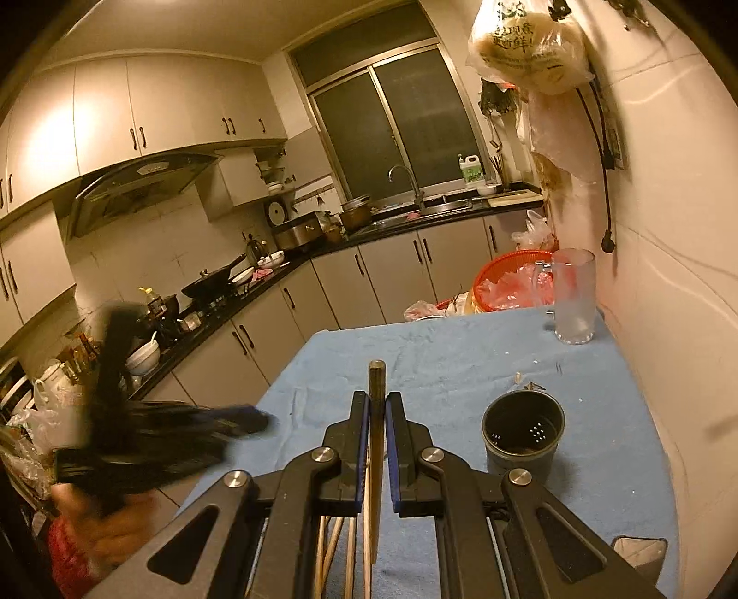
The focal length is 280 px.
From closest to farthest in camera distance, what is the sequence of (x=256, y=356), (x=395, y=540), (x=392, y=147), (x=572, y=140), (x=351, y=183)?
(x=395, y=540)
(x=572, y=140)
(x=256, y=356)
(x=392, y=147)
(x=351, y=183)

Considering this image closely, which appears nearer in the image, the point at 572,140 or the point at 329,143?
the point at 572,140

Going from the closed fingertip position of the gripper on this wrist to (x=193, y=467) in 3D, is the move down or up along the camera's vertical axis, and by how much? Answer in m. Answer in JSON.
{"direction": "down", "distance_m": 0.040}

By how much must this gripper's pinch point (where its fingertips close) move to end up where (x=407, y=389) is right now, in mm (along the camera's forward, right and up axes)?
(341, 58, -71)

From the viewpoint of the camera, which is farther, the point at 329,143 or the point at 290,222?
the point at 329,143

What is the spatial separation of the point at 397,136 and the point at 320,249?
1029mm

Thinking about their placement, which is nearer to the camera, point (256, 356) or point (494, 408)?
point (494, 408)

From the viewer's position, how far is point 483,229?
1.333 meters

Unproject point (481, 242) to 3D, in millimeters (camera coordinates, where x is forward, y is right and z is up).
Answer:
(1372, 573, 435)

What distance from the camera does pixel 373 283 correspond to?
1735mm

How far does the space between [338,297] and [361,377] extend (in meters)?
1.392

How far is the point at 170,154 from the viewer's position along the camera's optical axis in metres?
0.918

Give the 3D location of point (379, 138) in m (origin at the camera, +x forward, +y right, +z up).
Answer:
(1.788, 0.050, 1.397)

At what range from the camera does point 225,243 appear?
1764mm

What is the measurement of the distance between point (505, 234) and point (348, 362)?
1155mm

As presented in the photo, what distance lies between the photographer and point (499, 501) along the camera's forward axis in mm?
62

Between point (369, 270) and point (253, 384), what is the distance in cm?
93.4

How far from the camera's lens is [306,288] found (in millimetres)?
1735

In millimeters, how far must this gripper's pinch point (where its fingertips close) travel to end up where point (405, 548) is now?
232

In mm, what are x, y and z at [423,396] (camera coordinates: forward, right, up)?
(441, 81, -114)

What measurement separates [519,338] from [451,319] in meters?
0.170

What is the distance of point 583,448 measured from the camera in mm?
250

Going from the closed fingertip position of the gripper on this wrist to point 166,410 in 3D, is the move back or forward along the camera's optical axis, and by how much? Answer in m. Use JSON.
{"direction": "forward", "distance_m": 0.043}

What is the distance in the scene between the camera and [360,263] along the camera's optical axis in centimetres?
168.8

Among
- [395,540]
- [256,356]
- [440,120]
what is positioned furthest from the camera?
[440,120]

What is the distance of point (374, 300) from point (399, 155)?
43.62 inches

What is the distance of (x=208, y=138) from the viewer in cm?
118.4
